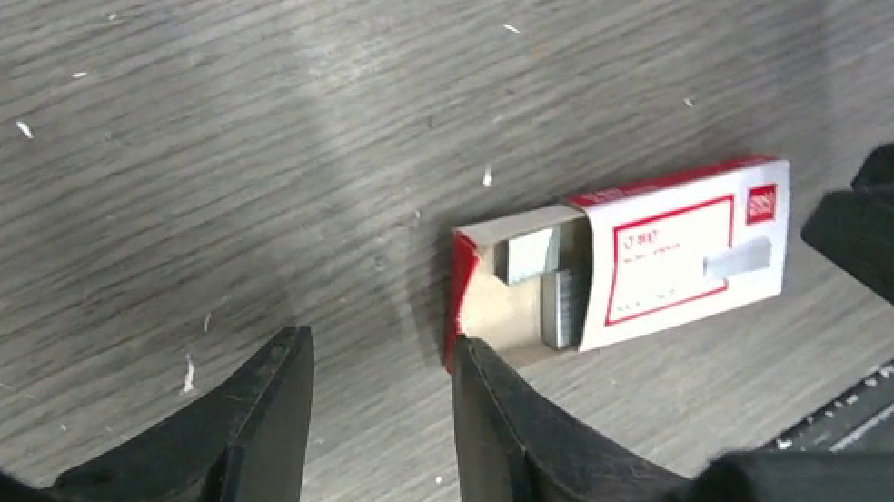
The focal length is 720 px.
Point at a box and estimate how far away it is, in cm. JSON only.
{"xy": [596, 270], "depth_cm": 16.3}
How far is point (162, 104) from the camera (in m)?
0.131
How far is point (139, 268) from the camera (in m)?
0.138
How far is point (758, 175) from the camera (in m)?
0.183
